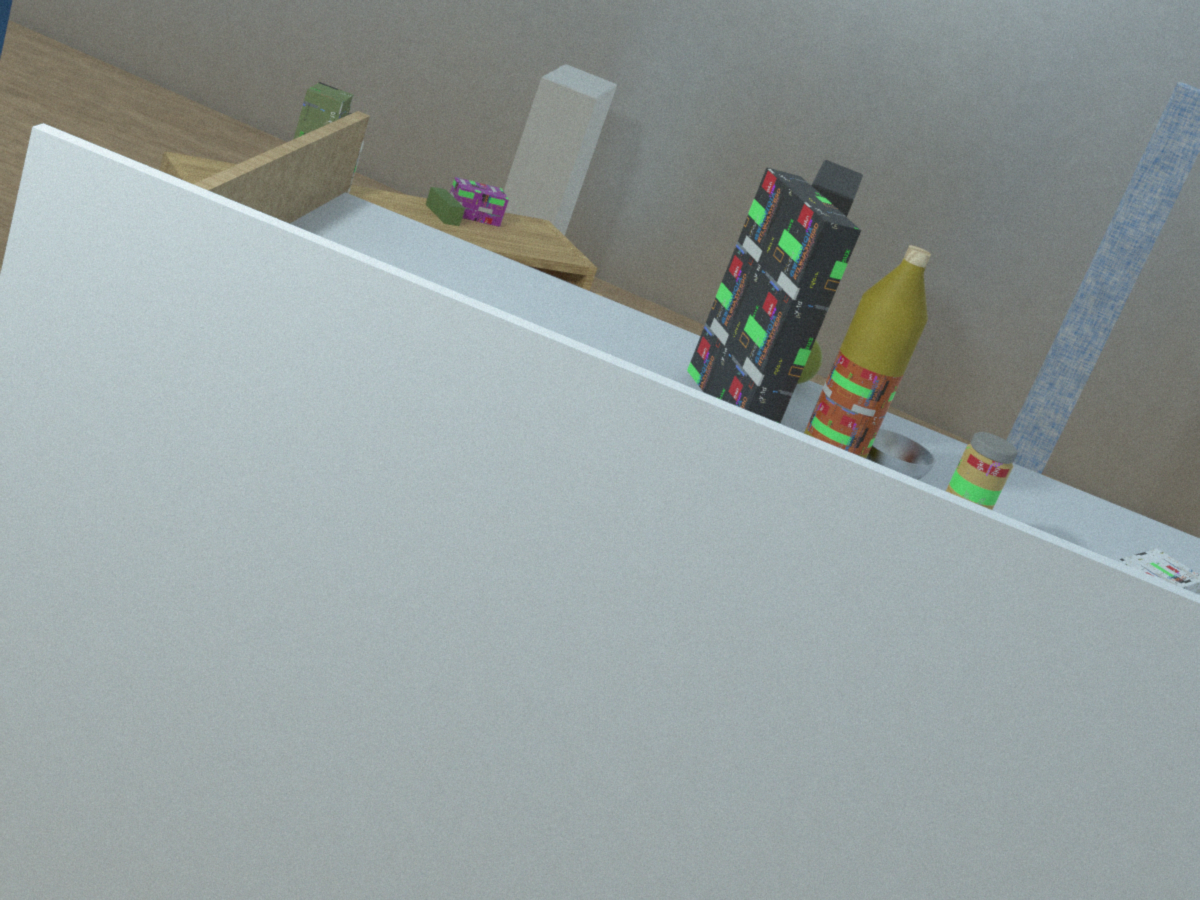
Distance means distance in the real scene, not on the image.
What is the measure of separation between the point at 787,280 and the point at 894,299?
0.141 metres

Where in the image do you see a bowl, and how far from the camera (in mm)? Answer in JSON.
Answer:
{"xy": [901, 454], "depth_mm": 2380}

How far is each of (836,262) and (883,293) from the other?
0.071 m

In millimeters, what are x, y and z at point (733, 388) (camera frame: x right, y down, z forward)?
(177, -82, 2321)

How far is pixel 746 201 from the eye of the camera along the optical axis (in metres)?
5.446

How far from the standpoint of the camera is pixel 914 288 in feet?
7.181

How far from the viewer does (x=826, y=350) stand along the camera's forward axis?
5.509m

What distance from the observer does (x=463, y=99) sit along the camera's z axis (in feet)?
18.448

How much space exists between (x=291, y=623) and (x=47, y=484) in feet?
0.923

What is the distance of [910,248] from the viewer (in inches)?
86.09

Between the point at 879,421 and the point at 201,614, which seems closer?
the point at 201,614

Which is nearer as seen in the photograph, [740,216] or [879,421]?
[879,421]

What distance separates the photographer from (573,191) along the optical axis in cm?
497.5

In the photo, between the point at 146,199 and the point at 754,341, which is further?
the point at 754,341

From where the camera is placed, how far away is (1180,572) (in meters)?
1.919

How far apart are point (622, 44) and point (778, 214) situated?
10.746 feet

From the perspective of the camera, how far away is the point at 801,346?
2.254 m

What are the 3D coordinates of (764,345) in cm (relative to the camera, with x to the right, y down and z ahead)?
(21.3, -13.5, 226.4)
